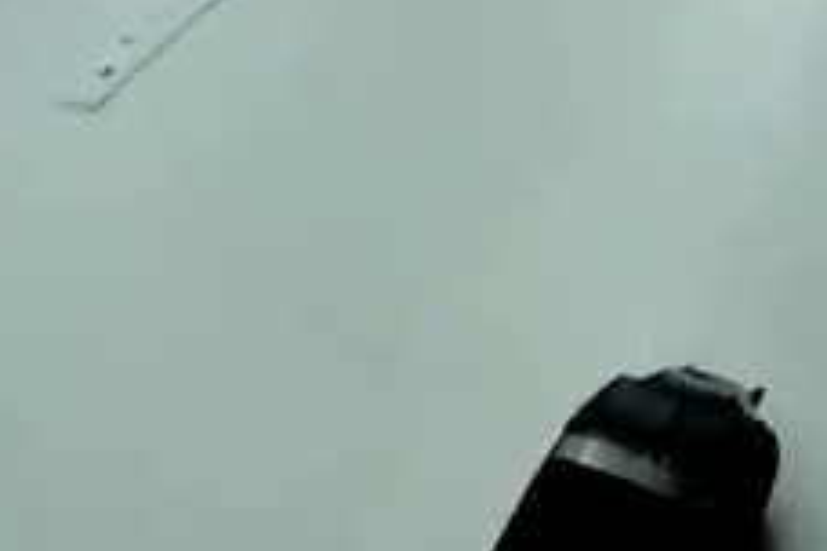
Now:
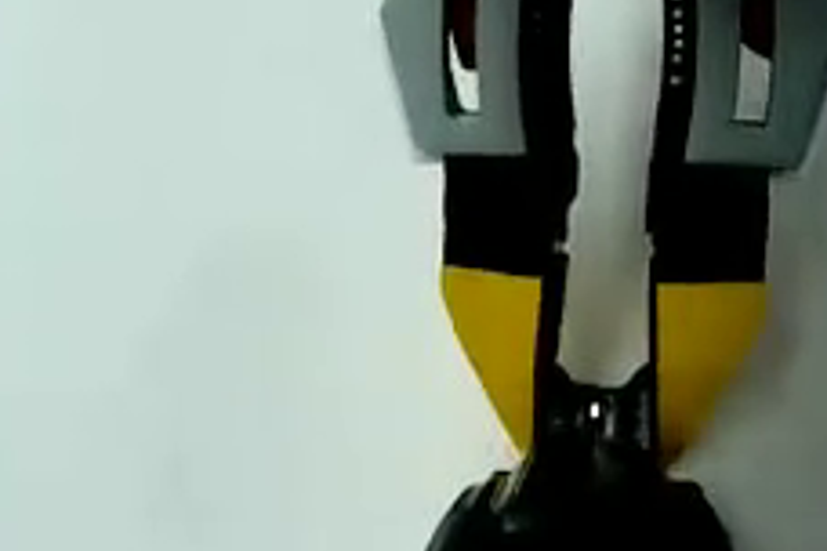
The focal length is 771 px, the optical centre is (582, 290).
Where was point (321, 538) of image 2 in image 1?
[501, 434]
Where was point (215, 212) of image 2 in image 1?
[486, 190]
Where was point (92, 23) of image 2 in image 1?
[406, 19]
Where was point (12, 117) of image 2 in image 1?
[324, 73]
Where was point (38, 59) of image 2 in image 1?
[353, 34]
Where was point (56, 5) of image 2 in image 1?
out of view
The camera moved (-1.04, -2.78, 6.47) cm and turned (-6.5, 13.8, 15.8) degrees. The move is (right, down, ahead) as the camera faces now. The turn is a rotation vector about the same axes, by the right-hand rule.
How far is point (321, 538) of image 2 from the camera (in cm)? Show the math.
Same point in image 1: (501, 434)
Lens distortion: too large to triangulate
Depth by eye ≈ 17.3 cm
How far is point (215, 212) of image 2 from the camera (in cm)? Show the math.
Same point in image 1: (486, 190)
Lens distortion: too large to triangulate
Depth by eye ≈ 22.2 cm
